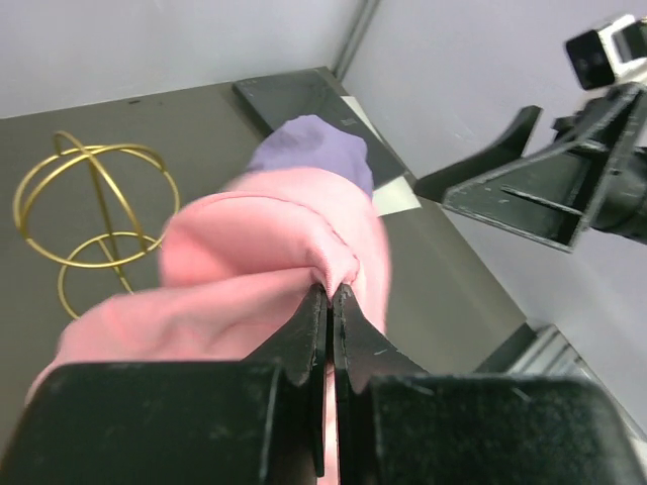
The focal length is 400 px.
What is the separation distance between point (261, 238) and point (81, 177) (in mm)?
553

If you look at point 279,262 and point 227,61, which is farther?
point 227,61

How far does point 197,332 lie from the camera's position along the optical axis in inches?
6.31

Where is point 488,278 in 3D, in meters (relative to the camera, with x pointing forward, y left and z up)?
(0.775, -0.315, -0.069)

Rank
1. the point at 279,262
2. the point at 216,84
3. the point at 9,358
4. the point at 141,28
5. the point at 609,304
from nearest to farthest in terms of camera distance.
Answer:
1. the point at 279,262
2. the point at 9,358
3. the point at 141,28
4. the point at 609,304
5. the point at 216,84

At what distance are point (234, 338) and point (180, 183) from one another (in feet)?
1.764

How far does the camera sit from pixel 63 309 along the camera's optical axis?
48.8 cm

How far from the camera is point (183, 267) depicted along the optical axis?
0.174 meters

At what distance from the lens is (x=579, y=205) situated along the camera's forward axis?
0.770 feet

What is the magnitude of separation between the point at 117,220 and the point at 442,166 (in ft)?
2.035

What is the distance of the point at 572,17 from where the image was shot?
0.570 metres

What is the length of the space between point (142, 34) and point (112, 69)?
0.073 metres

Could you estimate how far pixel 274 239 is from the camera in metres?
0.150

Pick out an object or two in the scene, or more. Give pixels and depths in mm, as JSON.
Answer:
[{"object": "pink hat", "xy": [243, 268], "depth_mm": 165}]

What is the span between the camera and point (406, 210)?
2.567ft

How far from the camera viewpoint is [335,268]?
0.442ft

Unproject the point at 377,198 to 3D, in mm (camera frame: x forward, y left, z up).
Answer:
(763, -94, 86)

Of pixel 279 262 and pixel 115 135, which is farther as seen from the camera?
pixel 115 135
